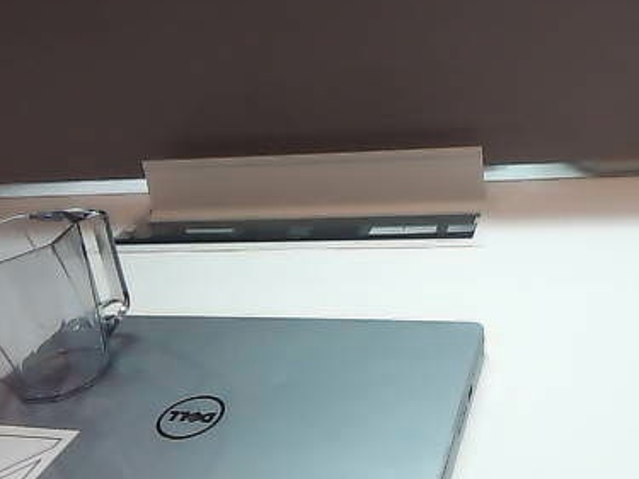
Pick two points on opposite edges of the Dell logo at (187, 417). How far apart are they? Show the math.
True size ≈ 4.0 cm
Opposite edges: (156, 428), (223, 406)
Apparent size = sqrt((223 - 156)^2 + (428 - 406)^2) = 71 px
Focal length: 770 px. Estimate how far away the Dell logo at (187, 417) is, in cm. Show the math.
Depth = focal length * true size / apparent size = 770 * 4.0 / 71 = 43.4 cm
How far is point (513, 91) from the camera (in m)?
0.744
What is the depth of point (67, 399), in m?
0.501
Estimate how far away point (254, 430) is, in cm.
44.9
